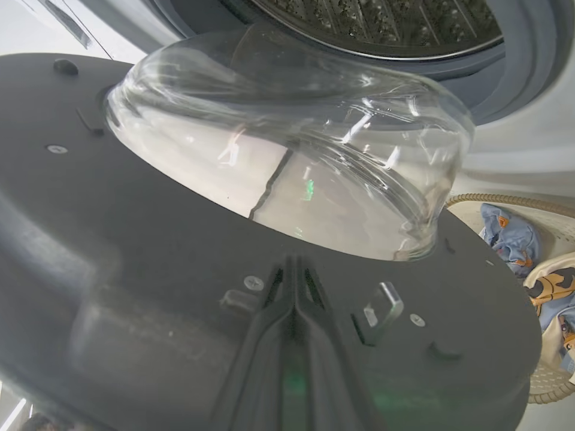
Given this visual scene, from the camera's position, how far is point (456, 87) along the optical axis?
0.266 meters

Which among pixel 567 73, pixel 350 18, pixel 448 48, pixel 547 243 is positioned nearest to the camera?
pixel 567 73

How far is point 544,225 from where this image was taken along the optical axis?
0.395m

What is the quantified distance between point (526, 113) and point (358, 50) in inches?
8.48

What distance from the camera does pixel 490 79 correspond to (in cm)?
24.9

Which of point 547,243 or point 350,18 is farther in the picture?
point 547,243

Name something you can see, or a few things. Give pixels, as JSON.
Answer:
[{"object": "washing machine door", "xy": [81, 269]}]

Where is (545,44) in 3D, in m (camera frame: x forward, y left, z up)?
(0.142, -0.128, 0.085)

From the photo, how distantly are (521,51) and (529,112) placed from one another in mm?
92

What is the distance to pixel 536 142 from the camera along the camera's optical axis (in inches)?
10.29

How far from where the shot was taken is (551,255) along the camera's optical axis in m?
0.394

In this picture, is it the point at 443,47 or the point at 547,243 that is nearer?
the point at 443,47

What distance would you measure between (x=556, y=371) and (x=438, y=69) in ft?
1.218

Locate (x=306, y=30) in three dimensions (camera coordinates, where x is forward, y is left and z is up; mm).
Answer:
(366, -24, 231)

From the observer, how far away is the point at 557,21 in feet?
0.412

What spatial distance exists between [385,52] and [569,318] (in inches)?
14.89

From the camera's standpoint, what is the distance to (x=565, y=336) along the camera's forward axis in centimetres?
33.0

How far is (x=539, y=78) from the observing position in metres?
0.173
